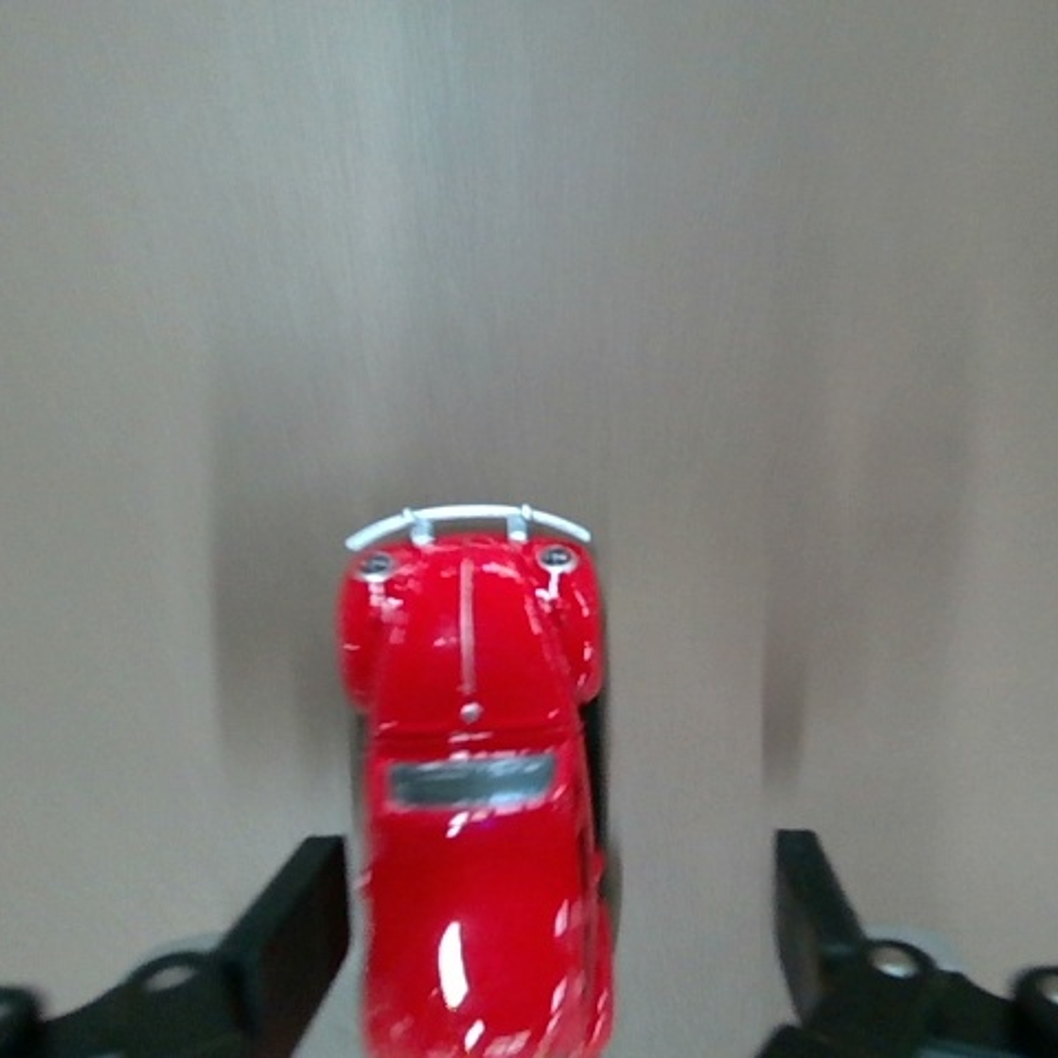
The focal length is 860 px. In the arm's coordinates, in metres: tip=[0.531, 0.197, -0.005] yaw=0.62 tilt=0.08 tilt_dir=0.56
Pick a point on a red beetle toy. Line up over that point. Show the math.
Red beetle toy: at (470, 627)
Going straight down, the gripper lands at: (563, 861)
Offset right in the image ≈ -0.013 m
Offset up in the image ≈ 0.050 m
Image right, in the arm's axes = (cos(yaw), sin(yaw)) = (cos(0.62), sin(0.62)) = (0.814, 0.581)
Image up, in the arm's axes = (-sin(yaw), cos(yaw)) = (-0.581, 0.814)
Move = offset right · image right + offset up · image up = -0.013 · (0.814, 0.581) + 0.050 · (-0.581, 0.814) = (-0.040, 0.033) m
New position = tip + move = (0.531, 0.197) + (-0.040, 0.033) = (0.491, 0.230) m
Length of the move = √((-0.040)² + 0.033²) = 0.052 m
Lined up before the move (within 0.02 m)? 0.052 ≥ 0.02, so no
